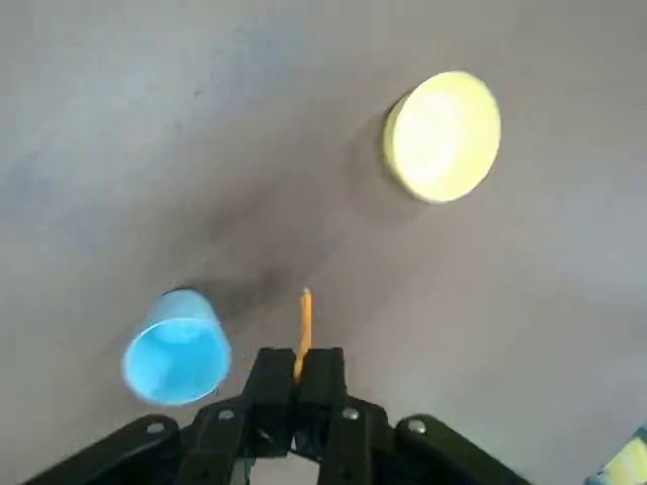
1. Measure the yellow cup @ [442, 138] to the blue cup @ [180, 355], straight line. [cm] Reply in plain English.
Best guess: 34.2 centimetres.
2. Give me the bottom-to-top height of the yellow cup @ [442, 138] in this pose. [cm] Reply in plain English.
It stands 4.6 centimetres high.
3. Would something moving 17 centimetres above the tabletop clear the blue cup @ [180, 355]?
Yep.
